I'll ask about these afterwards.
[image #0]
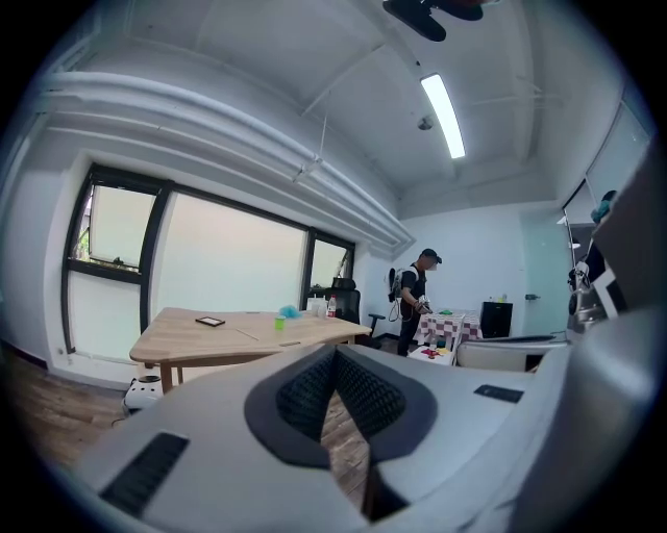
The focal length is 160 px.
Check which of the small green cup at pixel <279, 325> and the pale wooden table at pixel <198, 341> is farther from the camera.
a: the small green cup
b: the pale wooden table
a

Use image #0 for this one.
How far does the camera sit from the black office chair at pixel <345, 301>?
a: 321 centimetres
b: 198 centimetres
b

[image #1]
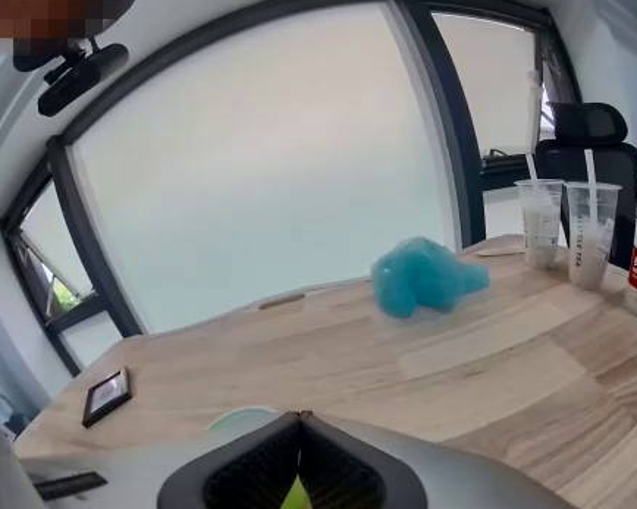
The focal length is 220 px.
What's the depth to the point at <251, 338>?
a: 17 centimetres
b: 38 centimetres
b

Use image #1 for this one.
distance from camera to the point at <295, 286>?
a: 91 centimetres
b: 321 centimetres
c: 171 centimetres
a

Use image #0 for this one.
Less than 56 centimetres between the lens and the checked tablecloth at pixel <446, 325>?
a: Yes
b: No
b

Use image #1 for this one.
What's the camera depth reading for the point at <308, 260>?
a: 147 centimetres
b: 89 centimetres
b

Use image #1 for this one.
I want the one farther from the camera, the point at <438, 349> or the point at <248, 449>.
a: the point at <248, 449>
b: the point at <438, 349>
b

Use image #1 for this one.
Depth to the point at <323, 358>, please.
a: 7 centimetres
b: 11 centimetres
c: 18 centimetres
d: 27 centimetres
d

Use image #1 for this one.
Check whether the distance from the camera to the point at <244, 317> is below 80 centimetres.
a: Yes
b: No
a

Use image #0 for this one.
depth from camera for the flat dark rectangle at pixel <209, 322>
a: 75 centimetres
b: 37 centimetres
a

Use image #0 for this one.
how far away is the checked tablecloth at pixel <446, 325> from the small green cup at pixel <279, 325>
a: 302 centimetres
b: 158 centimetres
b

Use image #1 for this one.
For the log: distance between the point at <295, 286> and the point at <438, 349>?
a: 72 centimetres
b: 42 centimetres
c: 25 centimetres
a

